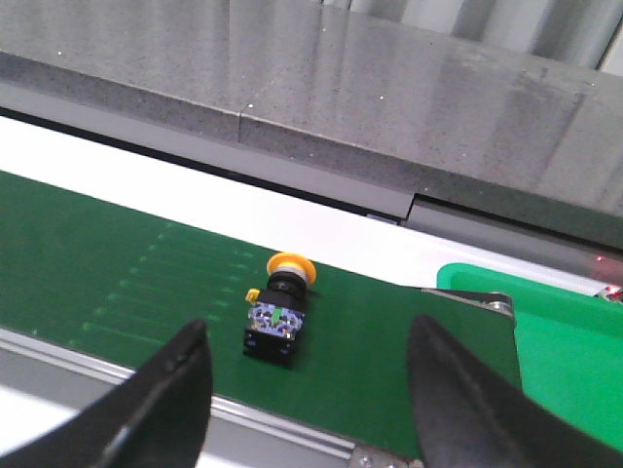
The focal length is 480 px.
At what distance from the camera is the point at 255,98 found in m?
0.58

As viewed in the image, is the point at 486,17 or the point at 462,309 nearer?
the point at 462,309

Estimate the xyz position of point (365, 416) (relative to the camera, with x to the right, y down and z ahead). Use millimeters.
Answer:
(36, 122, 302)

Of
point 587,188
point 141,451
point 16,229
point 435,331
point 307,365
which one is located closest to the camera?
point 141,451

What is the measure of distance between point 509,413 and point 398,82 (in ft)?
2.31

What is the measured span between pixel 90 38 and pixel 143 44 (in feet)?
0.22

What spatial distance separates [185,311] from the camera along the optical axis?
34.6 centimetres

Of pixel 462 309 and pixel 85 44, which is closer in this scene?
pixel 462 309

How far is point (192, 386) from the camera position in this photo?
0.08 metres

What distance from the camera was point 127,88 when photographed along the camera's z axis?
1.833 ft

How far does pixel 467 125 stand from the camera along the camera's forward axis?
2.108 feet

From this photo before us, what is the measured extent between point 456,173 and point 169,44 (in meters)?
0.43

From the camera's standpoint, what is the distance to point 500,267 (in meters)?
0.56

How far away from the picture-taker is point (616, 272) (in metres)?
0.57

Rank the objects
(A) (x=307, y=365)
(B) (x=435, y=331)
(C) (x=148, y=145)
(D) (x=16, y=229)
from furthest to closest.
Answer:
1. (C) (x=148, y=145)
2. (D) (x=16, y=229)
3. (A) (x=307, y=365)
4. (B) (x=435, y=331)

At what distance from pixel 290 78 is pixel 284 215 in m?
0.21

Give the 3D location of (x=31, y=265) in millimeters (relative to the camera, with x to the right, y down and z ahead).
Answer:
(-203, 31, 354)

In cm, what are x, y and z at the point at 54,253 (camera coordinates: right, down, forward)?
(-19.4, 2.3, 36.9)

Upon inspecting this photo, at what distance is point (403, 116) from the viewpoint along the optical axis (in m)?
0.63

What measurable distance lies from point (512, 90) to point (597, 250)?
0.34 metres

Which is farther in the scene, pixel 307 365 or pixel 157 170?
pixel 157 170

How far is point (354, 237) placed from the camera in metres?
0.56

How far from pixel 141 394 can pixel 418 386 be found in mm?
46
